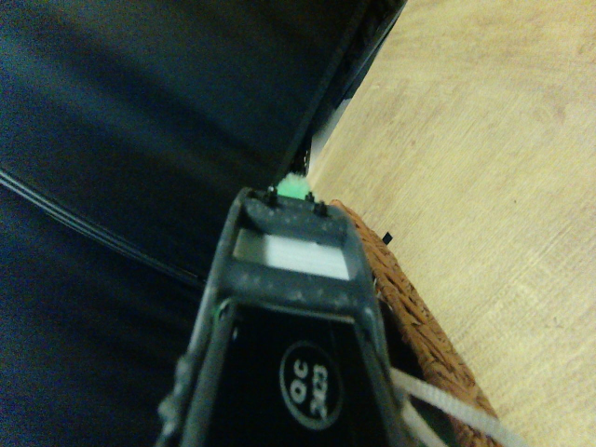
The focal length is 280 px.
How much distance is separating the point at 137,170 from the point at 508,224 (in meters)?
0.642

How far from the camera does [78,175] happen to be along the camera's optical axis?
59.0 cm

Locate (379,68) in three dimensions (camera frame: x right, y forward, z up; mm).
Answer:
(235, 545, 273)

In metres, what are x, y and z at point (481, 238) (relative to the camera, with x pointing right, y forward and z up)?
(0.171, 0.203, -0.032)

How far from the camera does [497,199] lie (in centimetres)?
20.6

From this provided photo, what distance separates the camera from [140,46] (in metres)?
0.543

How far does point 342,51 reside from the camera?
2.079ft

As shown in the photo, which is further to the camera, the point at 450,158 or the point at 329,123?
the point at 329,123

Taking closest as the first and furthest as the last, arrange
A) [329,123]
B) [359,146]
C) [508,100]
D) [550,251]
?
[550,251], [508,100], [359,146], [329,123]

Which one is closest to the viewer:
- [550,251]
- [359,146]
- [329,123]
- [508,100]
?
[550,251]

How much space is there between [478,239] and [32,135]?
758 millimetres

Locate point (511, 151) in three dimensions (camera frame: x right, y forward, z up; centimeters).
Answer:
(20.7, 21.4, 4.0)

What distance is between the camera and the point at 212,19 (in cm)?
55.5

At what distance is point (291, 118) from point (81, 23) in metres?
0.455

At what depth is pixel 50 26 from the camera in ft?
1.650

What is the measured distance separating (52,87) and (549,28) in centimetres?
76.2

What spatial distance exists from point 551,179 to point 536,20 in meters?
0.195

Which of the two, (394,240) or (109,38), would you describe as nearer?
(394,240)

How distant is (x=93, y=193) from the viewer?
0.607 metres

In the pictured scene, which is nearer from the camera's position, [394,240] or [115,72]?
[394,240]

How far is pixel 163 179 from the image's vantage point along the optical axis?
0.628 meters

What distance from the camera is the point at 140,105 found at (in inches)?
22.55

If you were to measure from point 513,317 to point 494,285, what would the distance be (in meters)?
0.024
